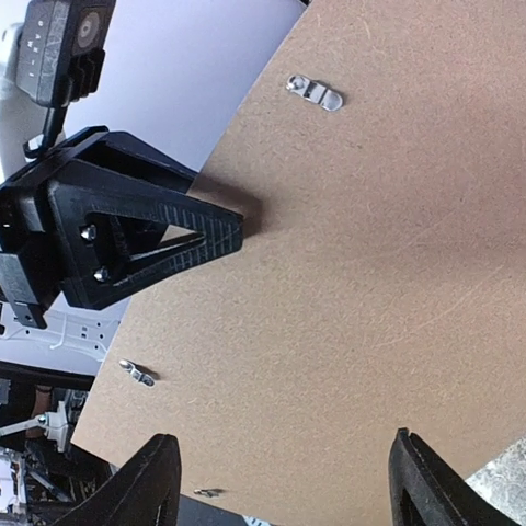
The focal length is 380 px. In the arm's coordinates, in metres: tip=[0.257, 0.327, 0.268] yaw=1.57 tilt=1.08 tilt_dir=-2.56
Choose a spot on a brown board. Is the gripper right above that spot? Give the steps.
Brown board: at (436, 271)
Spot straight below the gripper: (488, 411)
Gap right in the picture ≈ 0.010 m (measured in the arm's xy plane; from this camera angle, the point appears left of the landing spot)
Gap up in the picture ≈ 0.076 m
Picture right, in the arm's axes = (cos(yaw), sin(yaw)) = (cos(1.57), sin(1.57)) = (0.001, 1.000)
Picture up, in the arm's axes = (-sin(yaw), cos(yaw)) = (-1.000, 0.001)
Move = gap right · picture right + gap up · picture up = 0.010 · (0.001, 1.000) + 0.076 · (-1.000, 0.001) = (-0.076, 0.010) m
Goal = tip + move = (0.257, 0.327) + (-0.076, 0.010) = (0.181, 0.337) m
Length of the move = √((-0.076)² + 0.010²) = 0.077 m
Lined up (within 0.02 m)? 0.077 ≥ 0.02, so no
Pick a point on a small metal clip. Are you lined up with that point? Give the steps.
Small metal clip: at (311, 90)
Spot straight below the gripper: (488, 411)
Gap right in the picture ≈ 0.010 m (measured in the arm's xy plane; from this camera angle, the point appears left of the landing spot)
Gap up in the picture ≈ 0.129 m
Picture right, in the arm's axes = (cos(yaw), sin(yaw)) = (cos(1.57), sin(1.57)) = (0.001, 1.000)
Picture up, in the arm's axes = (-sin(yaw), cos(yaw)) = (-1.000, 0.001)
Move = gap right · picture right + gap up · picture up = 0.010 · (0.001, 1.000) + 0.129 · (-1.000, 0.001) = (-0.129, 0.010) m
Goal = tip + move = (0.257, 0.327) + (-0.129, 0.010) = (0.128, 0.337) m
Length of the move = √((-0.129)² + 0.010²) = 0.129 m
Lined up (within 0.02 m)? 0.129 ≥ 0.02, so no
